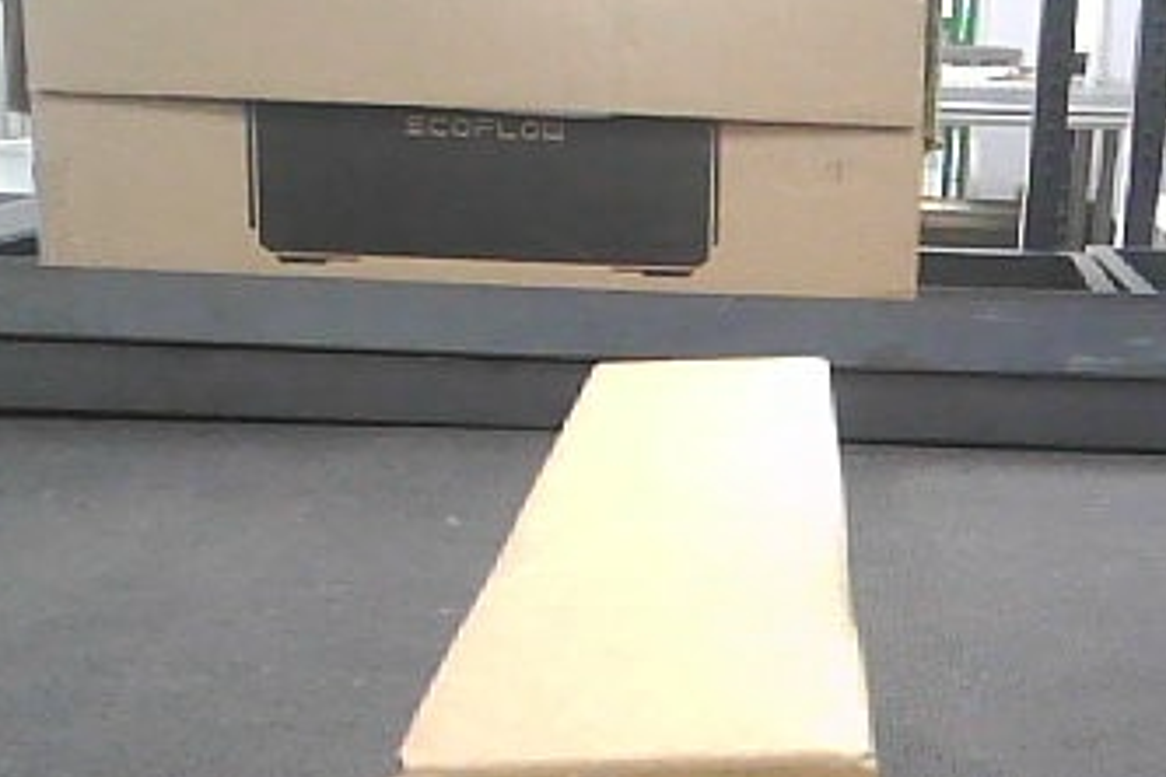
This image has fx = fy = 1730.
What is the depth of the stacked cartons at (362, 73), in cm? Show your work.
Physical size ~ 46.6 cm
Endpoints: (29, 73), (929, 73)
Size in the image = 929 - 29 = 900 px
Depth = focal length * physical size / size in the image = 1730 * 46.6 / 900 = 89.6 cm
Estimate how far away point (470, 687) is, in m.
0.198
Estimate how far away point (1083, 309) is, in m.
0.902
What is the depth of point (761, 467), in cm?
29.4
